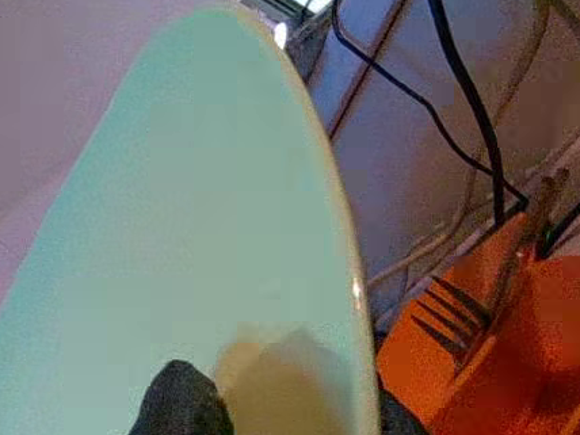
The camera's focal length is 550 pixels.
- The fork located at x=453, y=316 or the orange bowl located at x=542, y=339: which one is nearer the camera?
- the orange bowl
- Along the viewing direction, how far away is the spot at pixel x=213, y=278?
- 118 mm
- Give me the depth of the spot at pixel x=388, y=81.
- 462 mm
